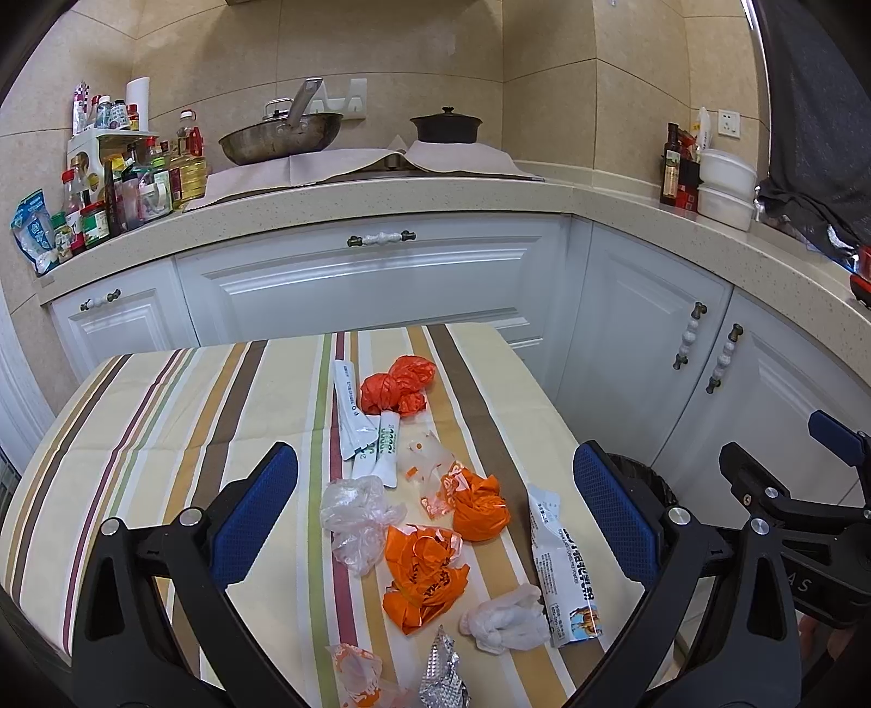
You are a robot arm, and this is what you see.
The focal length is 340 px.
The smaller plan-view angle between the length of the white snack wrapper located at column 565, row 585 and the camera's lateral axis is 82 deg.
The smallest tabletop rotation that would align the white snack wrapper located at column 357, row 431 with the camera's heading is 14 deg.
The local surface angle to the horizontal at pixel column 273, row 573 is 0 deg.
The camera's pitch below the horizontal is 33 deg.
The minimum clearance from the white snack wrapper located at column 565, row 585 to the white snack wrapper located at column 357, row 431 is 14.4 centimetres.
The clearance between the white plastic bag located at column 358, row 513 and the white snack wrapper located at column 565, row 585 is 9.6 centimetres.
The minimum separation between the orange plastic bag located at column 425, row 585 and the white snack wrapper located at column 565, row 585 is 5.2 centimetres.
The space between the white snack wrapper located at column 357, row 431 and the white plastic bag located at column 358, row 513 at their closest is 5.3 centimetres.
